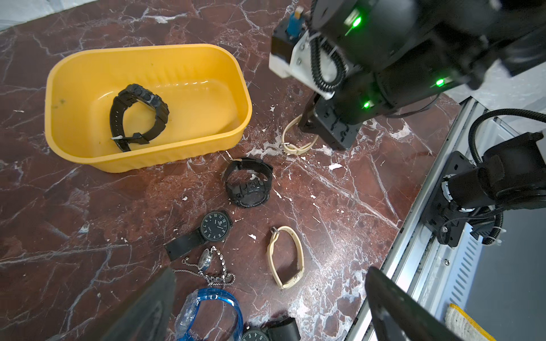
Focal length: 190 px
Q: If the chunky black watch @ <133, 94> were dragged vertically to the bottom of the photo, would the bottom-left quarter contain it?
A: yes
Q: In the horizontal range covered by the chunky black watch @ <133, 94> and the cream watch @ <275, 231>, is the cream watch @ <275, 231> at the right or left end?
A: right
